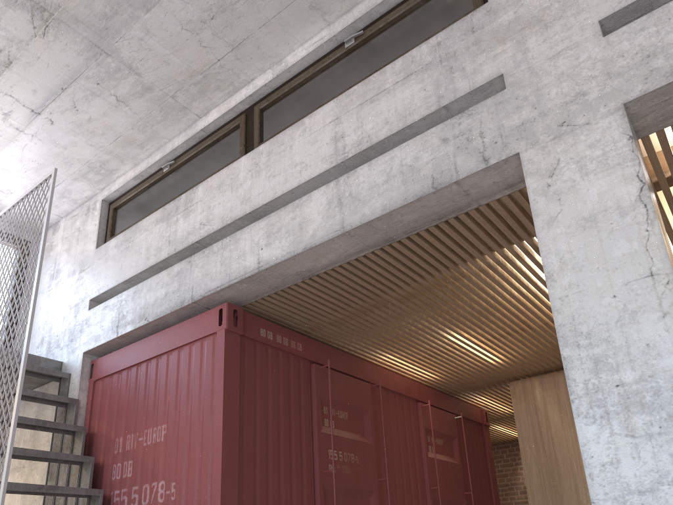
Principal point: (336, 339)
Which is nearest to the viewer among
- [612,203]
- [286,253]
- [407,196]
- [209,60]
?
[612,203]

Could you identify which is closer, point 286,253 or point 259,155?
point 286,253

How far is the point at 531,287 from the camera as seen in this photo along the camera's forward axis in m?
4.73

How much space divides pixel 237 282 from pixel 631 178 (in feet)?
8.86

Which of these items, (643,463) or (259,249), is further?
(259,249)

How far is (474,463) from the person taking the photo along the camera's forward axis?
24.4ft

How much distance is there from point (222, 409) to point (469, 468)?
13.5 ft

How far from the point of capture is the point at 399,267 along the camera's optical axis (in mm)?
4248

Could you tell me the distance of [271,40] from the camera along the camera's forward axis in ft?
15.0

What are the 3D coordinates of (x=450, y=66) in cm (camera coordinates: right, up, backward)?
(71, 169, -357)

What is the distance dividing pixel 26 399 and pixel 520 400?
17.0 feet

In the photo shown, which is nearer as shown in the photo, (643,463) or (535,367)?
(643,463)

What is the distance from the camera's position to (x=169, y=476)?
4389mm

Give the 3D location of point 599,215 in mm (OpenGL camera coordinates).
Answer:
(1245, 588, -2734)

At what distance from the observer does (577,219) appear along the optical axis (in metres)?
2.79

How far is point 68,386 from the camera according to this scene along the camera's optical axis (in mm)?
5486

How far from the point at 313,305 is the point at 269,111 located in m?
1.67

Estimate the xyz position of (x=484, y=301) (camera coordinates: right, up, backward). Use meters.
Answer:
(1.25, 0.32, -4.87)

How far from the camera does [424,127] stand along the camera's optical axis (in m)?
3.69

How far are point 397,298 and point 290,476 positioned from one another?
168 cm

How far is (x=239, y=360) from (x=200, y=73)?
2.45 meters

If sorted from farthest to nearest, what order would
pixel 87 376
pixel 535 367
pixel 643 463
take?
pixel 535 367 → pixel 87 376 → pixel 643 463

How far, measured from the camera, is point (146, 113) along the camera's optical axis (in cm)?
521
